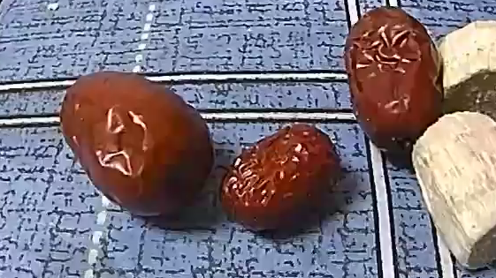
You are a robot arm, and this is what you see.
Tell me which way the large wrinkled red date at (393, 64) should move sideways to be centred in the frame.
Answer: left
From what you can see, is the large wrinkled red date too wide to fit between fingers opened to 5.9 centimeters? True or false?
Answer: false
